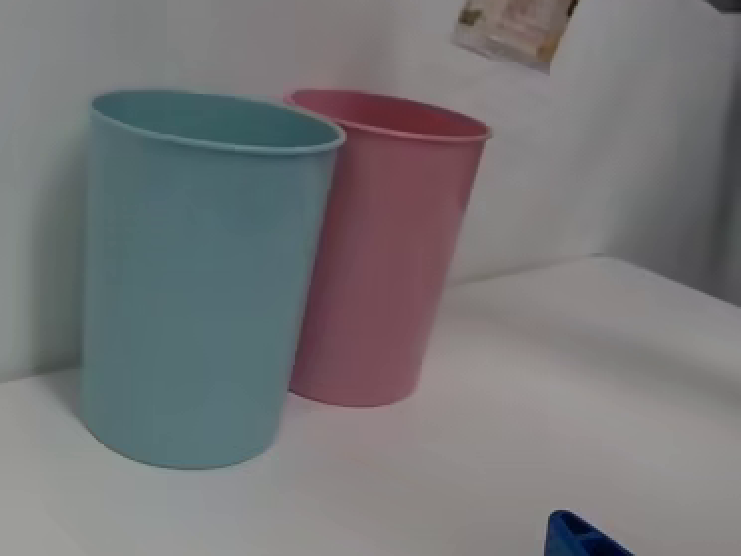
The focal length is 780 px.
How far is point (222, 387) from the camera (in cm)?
47.5
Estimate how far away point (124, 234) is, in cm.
44.3
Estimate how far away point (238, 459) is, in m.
0.506
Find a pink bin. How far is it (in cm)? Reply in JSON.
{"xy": [401, 190], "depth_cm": 52.9}
